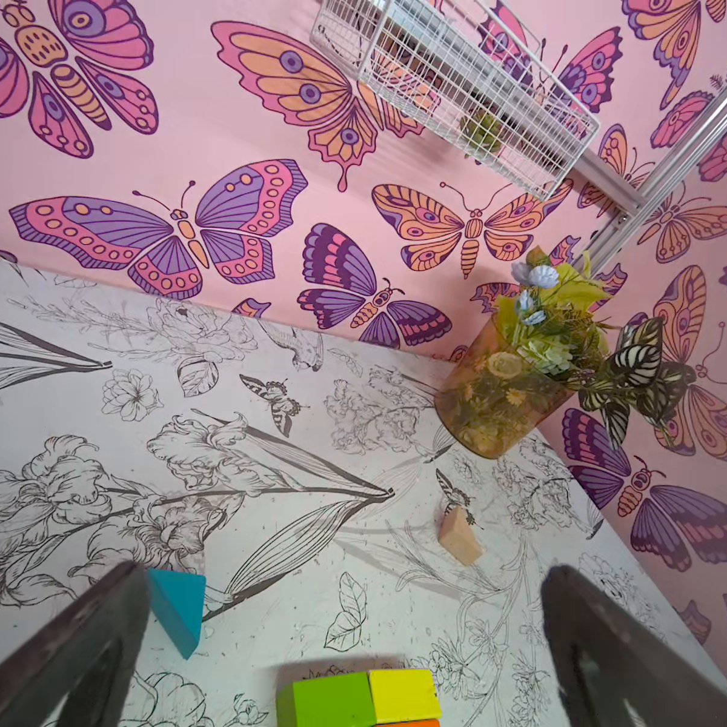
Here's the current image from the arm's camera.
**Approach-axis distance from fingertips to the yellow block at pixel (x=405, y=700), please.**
About 10.1 cm.

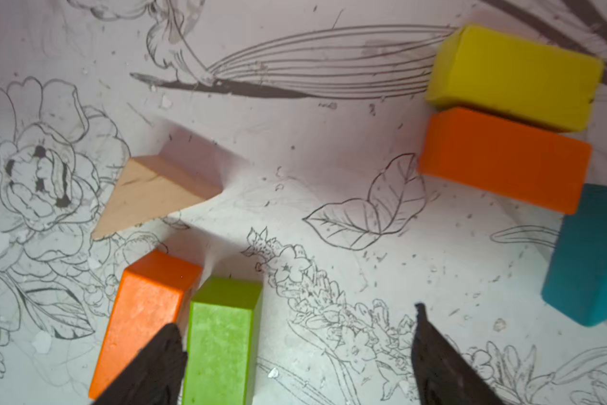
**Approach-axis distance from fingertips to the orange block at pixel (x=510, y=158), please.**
About 6.4 cm.

